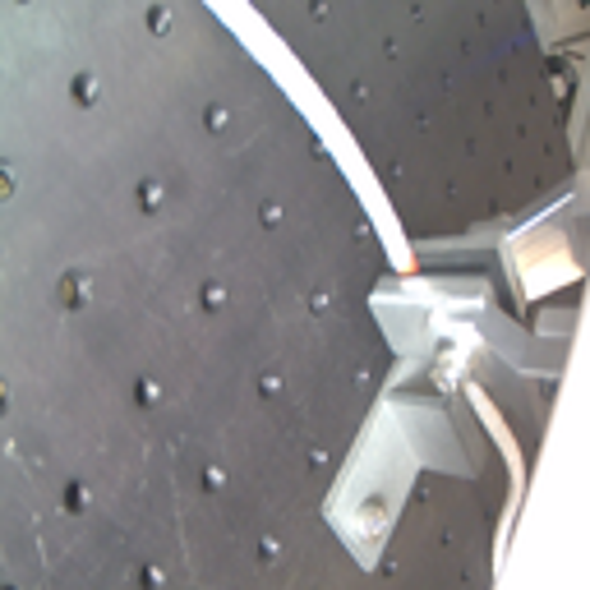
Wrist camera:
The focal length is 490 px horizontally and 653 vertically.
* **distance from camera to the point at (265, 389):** 13 cm
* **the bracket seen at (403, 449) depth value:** 16 cm
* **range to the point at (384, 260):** 16 cm
